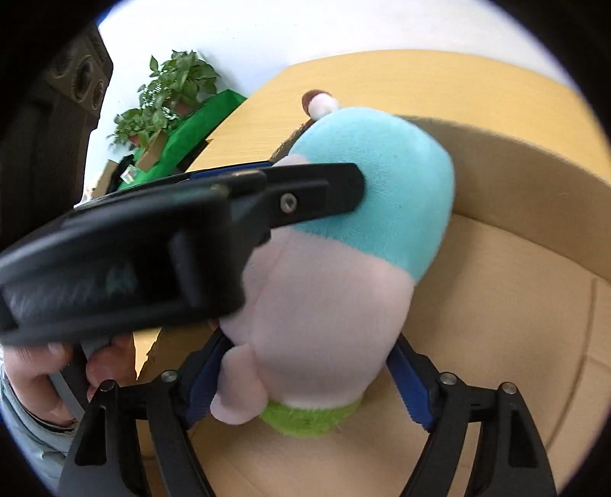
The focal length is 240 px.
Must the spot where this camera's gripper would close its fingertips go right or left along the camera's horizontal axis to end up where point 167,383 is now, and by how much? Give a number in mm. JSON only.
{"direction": "left", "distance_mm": 52}

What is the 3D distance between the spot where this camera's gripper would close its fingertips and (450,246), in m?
0.124

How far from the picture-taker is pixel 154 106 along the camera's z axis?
631mm

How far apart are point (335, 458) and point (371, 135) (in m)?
0.200

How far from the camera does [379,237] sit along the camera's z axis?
0.091 metres

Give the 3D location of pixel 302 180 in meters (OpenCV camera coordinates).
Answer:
(-0.001, -0.026, 0.069)

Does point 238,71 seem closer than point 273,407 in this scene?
No

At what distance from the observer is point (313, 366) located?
0.087 meters

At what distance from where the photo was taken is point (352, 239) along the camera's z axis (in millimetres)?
94

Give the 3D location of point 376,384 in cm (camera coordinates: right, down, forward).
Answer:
(4.8, 8.2, 14.2)

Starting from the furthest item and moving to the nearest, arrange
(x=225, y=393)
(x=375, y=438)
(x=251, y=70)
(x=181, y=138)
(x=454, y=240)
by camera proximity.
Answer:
(x=181, y=138)
(x=251, y=70)
(x=454, y=240)
(x=375, y=438)
(x=225, y=393)

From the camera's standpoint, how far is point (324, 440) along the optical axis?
137mm

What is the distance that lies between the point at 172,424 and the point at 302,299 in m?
0.065

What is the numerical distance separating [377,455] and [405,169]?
175mm

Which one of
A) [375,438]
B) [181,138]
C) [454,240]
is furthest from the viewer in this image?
[181,138]

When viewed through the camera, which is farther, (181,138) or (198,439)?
(181,138)

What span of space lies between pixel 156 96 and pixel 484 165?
1.061 meters

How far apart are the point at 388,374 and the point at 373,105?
345mm

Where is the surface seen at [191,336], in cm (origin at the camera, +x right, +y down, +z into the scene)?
(-9.0, 5.6, 16.2)

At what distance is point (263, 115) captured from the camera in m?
0.413

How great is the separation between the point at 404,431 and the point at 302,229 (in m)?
0.145

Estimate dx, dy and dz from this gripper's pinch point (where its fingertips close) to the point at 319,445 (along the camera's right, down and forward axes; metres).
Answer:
(0.008, 0.097, 0.007)

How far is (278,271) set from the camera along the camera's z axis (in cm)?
9.3

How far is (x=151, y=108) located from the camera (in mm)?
643

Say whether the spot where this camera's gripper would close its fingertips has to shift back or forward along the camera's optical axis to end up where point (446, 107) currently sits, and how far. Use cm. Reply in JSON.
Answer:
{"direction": "forward", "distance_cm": 9.7}

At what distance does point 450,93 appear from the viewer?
234 mm
